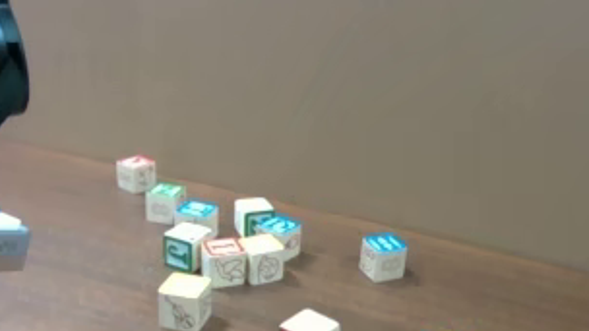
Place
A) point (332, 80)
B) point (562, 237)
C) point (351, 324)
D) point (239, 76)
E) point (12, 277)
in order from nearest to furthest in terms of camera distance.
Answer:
point (351, 324)
point (12, 277)
point (562, 237)
point (332, 80)
point (239, 76)

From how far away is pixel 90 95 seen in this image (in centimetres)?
76.4

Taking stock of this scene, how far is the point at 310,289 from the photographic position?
1.685ft

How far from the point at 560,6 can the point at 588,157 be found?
135 mm

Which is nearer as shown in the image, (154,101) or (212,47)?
(212,47)

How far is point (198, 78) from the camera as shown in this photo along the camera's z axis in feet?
2.293

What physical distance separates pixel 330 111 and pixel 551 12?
22.7cm

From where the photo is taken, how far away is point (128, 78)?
0.735m

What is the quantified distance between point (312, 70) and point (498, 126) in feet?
0.628

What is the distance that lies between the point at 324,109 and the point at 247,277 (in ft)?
0.684

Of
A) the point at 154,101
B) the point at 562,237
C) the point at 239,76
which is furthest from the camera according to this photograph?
the point at 154,101

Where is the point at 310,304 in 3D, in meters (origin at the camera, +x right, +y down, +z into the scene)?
(0.014, 0.111, 0.493)

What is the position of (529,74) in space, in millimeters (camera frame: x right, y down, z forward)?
(212, -81, 557)

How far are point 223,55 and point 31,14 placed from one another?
0.248 metres

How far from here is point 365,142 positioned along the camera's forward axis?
0.639 metres

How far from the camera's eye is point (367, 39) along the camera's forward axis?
61.1 cm

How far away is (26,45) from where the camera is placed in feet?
2.559

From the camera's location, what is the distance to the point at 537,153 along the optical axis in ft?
1.873

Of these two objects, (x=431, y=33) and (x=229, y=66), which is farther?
(x=229, y=66)

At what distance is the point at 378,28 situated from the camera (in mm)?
604

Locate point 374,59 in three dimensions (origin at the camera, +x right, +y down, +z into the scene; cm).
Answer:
(7.9, -10.1, 61.2)

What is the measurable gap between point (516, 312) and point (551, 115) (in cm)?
18.5
